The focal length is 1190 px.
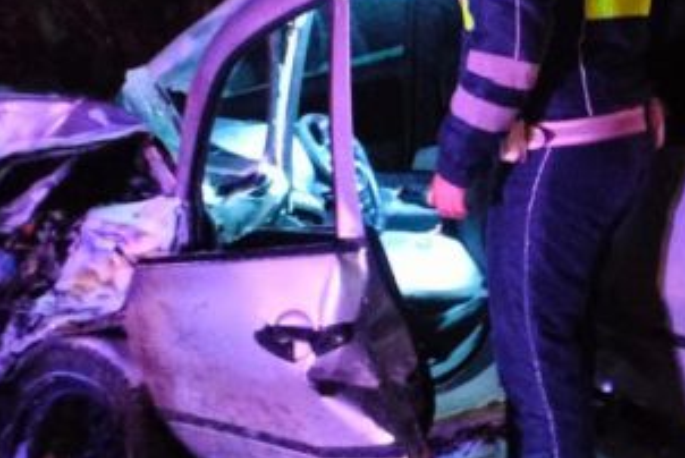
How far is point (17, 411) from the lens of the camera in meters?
3.53

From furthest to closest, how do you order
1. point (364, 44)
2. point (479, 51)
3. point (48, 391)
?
point (364, 44) → point (48, 391) → point (479, 51)

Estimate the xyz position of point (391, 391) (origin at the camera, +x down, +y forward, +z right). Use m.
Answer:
(0.37, 2.71, 0.11)

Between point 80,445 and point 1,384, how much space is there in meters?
0.29

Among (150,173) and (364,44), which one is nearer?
(150,173)

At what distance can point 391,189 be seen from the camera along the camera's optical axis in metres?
4.44

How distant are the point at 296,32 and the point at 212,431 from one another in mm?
1347

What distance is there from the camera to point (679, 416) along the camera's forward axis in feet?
10.6

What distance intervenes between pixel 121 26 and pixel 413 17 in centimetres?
249

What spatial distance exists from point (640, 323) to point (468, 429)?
796 millimetres

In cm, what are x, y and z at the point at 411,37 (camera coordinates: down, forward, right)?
(-73, 450, 26)

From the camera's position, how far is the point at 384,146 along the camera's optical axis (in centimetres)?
458

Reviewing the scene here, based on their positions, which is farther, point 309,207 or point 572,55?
point 309,207

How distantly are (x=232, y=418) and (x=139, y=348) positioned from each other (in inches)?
13.8

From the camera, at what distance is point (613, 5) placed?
267cm

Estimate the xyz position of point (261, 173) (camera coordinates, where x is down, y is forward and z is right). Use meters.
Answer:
(-0.17, 3.71, -0.25)

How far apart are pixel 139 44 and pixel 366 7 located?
2.48 meters

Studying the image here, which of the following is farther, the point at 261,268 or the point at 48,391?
the point at 48,391

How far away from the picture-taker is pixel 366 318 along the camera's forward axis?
267cm

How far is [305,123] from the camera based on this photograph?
4.12m

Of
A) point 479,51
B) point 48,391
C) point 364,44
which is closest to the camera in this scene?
point 479,51

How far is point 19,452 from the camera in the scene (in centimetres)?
357

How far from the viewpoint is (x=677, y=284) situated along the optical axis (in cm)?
308
